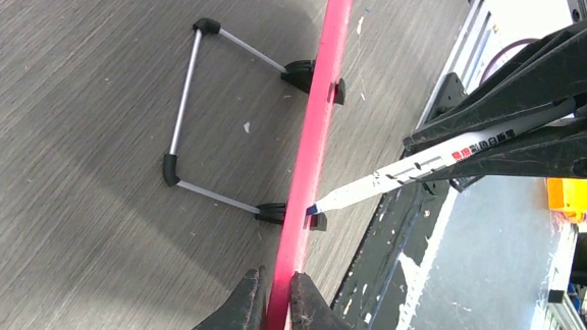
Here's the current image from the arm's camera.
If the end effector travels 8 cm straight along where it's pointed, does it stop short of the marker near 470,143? no
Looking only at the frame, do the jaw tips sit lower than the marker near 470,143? yes
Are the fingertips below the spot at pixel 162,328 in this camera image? no
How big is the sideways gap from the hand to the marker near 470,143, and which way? right 8.2 cm
